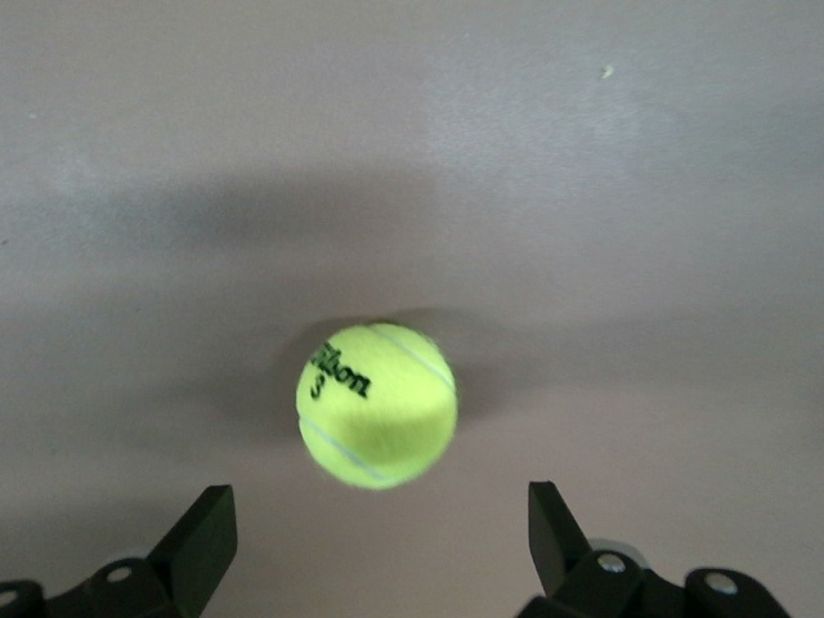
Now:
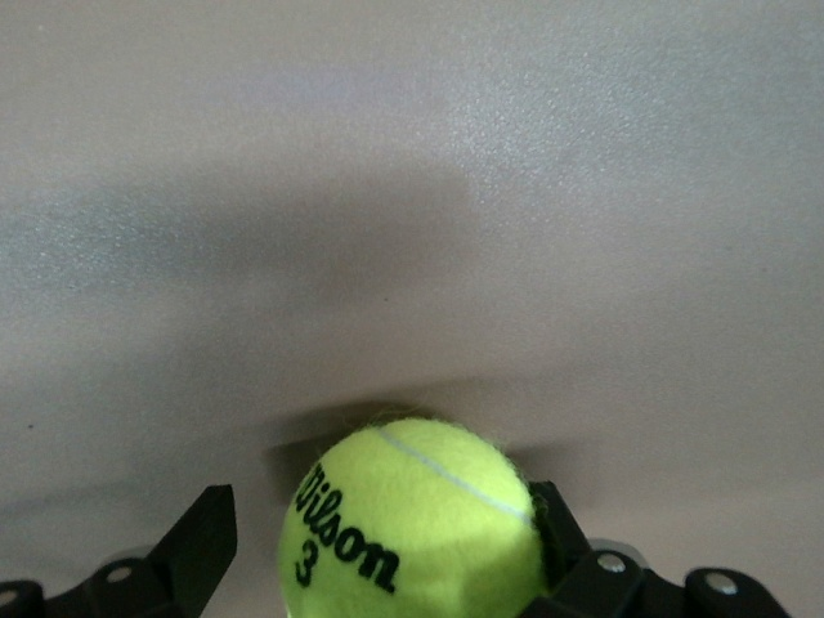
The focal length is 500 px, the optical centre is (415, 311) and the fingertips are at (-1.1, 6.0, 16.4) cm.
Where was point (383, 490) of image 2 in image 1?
[364, 351]
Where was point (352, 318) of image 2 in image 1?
[352, 263]
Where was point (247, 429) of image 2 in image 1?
[279, 328]
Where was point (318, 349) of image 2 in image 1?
[330, 280]
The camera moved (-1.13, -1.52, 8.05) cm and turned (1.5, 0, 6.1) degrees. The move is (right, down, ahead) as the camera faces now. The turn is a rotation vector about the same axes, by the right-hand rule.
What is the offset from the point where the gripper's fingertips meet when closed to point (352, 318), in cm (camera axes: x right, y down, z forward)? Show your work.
In image 1: (352, 263)
Lens distortion: small
Corrected for the turn = (352, 263) rotated by (-1.5, 0, -6.1) degrees = (348, 283)
Shift in y = 283 - 318 = -35 px
Pixels from centre = 283 - 311 = -28 px
Depth = (focal length * move down - pixels from centre * move ahead) / shift = (500 * (-1.52) - (-28) * 8.05) / (-35) = (-760 - (-225.4)) / (-35) = -534.6 / (-35) = 15.3 cm
Right of the camera = (x - centre x) * depth / focal length = (352 - 415) * 15.3 / 500 = -1.9 cm
Down from the camera = (y - centre y) * depth / focal length = (318 - 311) * 15.3 / 500 = 0.2 cm
From the fingertips = (right, down, depth) - fingertips = (-1.9, 0.2, 15.3) - (-1.1, 6.0, 16.4) = (-0.8, -5.8, -1.1) cm
Between the fingers? no
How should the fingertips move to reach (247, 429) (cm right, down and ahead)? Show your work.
In image 1: (279, 328)
Lens distortion: small
Corrected for the turn = (279, 328) rotated by (-1.5, 0, -6.1) degrees = (282, 355)
Shift in y = 355 - 429 = -74 px
Pixels from centre = 355 - 311 = 44 px
Depth = (focal length * move down - pixels from centre * move ahead) / shift = (500 * (-1.52) - 44 * 8.05) / (-74) = (-760 - 354.2) / (-74) = -1114.2 / (-74) = 15.1 cm
Right of the camera = (x - centre x) * depth / focal length = (247 - 415) * 15.1 / 500 = -5.1 cm
Down from the camera = (y - centre y) * depth / focal length = (429 - 311) * 15.1 / 500 = 3.6 cm
From the fingertips = (right, down, depth) - fingertips = (-5.1, 3.6, 15.1) - (-1.1, 6.0, 16.4) = (-4.0, -2.4, -1.3) cm
Between the fingers? no
